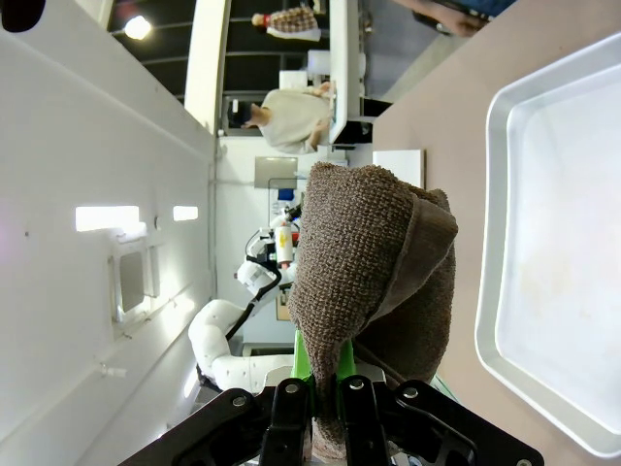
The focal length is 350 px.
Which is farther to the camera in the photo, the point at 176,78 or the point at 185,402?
the point at 176,78

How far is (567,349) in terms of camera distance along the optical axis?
0.945 feet

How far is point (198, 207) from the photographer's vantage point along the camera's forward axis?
4930mm

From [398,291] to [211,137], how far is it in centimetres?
544.6

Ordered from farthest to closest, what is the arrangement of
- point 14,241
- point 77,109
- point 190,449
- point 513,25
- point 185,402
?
point 185,402 > point 77,109 > point 14,241 > point 513,25 > point 190,449

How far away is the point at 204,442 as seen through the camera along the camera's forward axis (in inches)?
3.33

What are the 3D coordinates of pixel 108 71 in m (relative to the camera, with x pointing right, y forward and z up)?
(-1.605, 2.274, 1.335)

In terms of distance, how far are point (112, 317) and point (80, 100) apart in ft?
5.473

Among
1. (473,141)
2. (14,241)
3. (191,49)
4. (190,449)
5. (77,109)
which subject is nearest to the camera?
(190,449)

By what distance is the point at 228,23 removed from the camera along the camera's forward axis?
499.3cm

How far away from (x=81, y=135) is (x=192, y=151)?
2.658m

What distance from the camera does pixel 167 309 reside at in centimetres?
370.1

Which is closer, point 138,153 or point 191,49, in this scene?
point 138,153

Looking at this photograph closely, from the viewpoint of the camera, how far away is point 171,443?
80 millimetres

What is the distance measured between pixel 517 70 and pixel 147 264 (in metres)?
3.468

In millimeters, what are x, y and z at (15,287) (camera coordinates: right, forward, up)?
(-1557, 1392, -255)

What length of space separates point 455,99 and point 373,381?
1.880 feet

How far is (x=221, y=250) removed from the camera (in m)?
5.431

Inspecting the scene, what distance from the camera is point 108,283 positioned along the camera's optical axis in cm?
245.1

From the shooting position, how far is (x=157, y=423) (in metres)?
3.054

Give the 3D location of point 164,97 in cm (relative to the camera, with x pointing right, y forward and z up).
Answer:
(-163.5, 353.3, 159.0)

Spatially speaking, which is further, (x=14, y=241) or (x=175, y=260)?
(x=175, y=260)

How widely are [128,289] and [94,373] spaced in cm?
86.4
